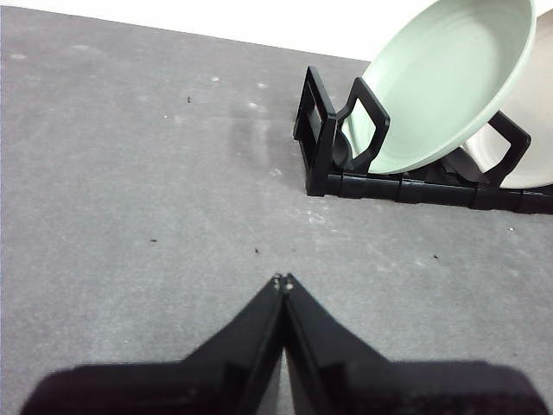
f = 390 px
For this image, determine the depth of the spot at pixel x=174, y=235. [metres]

roughly 0.285 m

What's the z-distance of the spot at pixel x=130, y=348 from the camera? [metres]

roughly 0.213 m

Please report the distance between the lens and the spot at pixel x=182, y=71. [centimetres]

roughly 53.2 cm

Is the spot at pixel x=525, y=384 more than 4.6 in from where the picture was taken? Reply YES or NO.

NO

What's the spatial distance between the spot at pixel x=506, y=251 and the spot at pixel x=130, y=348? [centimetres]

roughly 30.7 cm

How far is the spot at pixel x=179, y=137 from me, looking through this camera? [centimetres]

roughly 39.5 cm

